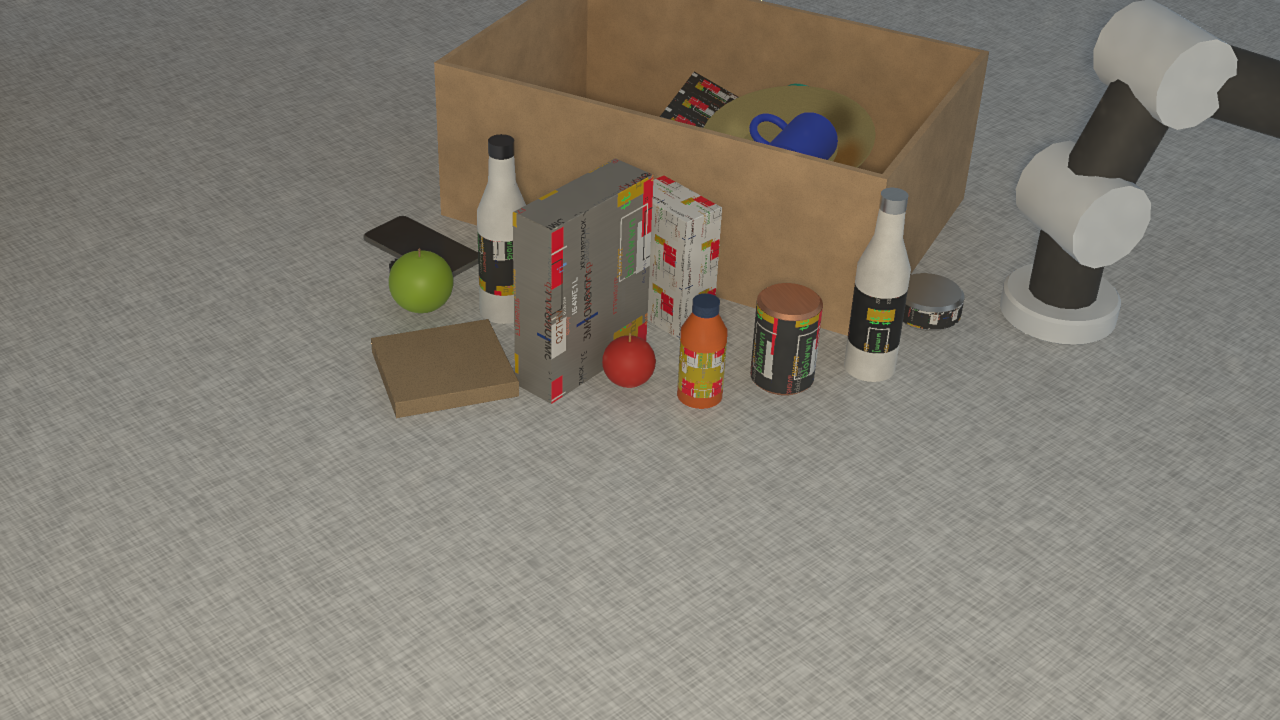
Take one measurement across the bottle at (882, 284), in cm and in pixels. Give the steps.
Real size ~ 5.9 cm
Edges: (855, 281), (907, 288)
Size in pixels = sqrt((907 - 855)**2 + (288 - 281)**2) = 52 px
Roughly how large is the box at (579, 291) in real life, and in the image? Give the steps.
Real size ~ 24.3 cm
Edges: (575, 387), (584, 174)
Size in pixels = sqrt((584 - 575)**2 + (387 - 174)**2) = 213 px
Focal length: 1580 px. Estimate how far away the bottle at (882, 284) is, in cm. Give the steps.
Depth = focal length * real size / size in pixels = 1580 * 5.9 / 52 = 179.3 cm
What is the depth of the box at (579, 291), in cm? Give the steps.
Depth = focal length * real size / size in pixels = 1580 * 24.3 / 213 = 180.3 cm
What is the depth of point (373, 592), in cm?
151.7
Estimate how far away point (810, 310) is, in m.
1.746
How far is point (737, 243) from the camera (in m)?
1.908
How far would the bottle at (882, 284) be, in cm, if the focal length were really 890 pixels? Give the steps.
Depth = focal length * real size / size in pixels = 890 * 5.9 / 52 = 101.0 cm
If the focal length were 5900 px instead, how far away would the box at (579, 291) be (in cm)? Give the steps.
Depth = focal length * real size / size in pixels = 5900 * 24.3 / 213 = 673.1 cm
